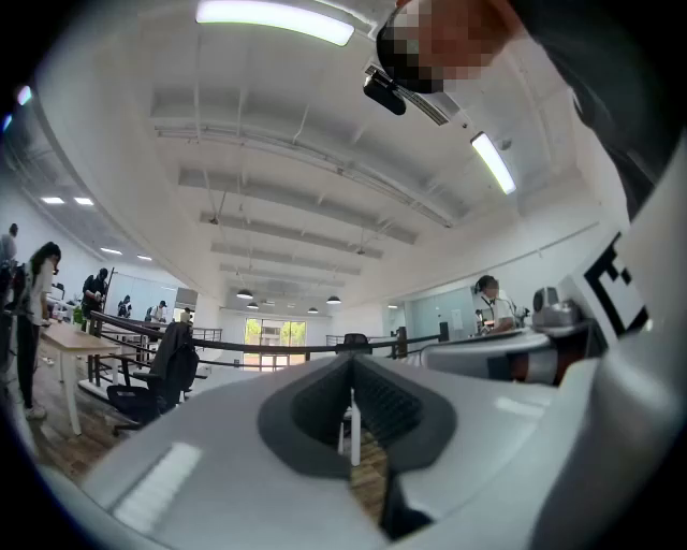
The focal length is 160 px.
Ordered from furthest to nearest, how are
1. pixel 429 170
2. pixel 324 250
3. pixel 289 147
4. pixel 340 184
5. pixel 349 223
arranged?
pixel 324 250 > pixel 349 223 > pixel 340 184 > pixel 429 170 > pixel 289 147

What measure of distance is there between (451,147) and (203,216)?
5.086 m

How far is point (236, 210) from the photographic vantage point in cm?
308.8

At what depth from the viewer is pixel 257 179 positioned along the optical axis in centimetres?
245.3

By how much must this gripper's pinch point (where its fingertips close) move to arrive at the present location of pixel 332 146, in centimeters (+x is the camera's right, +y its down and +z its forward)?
(-20.6, -172.8, 167.7)

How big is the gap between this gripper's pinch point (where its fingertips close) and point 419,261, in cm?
455.6

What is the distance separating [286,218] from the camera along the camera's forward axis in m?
3.607

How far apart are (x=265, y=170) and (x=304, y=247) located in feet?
8.839

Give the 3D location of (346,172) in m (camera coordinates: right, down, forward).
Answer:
(-0.018, -1.525, 2.175)

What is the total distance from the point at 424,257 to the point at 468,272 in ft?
4.068

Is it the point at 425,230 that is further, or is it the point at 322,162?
the point at 425,230

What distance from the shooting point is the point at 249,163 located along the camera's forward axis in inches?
81.97

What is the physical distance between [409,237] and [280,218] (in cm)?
336.7

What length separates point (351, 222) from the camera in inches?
138.00

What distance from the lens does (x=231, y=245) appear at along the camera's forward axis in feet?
14.373

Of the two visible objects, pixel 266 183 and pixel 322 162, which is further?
pixel 266 183

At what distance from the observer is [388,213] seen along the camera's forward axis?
3.423m

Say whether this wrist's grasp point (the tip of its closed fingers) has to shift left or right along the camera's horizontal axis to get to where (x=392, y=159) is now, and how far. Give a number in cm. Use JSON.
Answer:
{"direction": "right", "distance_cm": 66.3}

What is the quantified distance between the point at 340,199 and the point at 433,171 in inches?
69.23

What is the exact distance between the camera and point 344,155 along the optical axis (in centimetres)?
186.4

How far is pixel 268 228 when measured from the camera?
385.8 centimetres

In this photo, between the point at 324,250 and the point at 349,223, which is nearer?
the point at 349,223

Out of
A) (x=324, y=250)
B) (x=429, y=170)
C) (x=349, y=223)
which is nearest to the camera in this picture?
(x=429, y=170)

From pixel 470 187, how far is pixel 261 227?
472.1cm

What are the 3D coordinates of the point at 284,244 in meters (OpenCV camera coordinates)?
(-1.840, -0.904, 4.566)

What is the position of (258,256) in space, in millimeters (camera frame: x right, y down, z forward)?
(-2879, -607, 4835)
